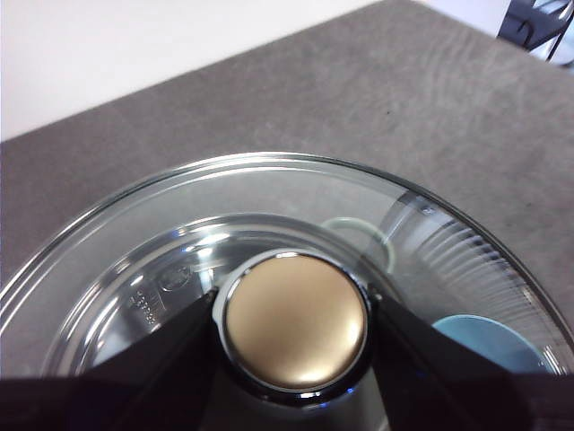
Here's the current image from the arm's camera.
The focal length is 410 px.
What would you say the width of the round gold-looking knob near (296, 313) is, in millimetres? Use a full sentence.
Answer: The real-world width of the round gold-looking knob near (296, 313) is close to 35 mm.
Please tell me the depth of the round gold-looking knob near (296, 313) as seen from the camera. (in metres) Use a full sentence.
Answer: The round gold-looking knob near (296, 313) has a depth from the camera of 0.101 m.
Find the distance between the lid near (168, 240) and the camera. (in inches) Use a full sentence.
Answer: The range from the camera to the lid near (168, 240) is 7.0 in.
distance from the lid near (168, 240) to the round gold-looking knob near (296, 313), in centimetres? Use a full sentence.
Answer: The distance separating the lid near (168, 240) and the round gold-looking knob near (296, 313) is roughly 9.4 cm.
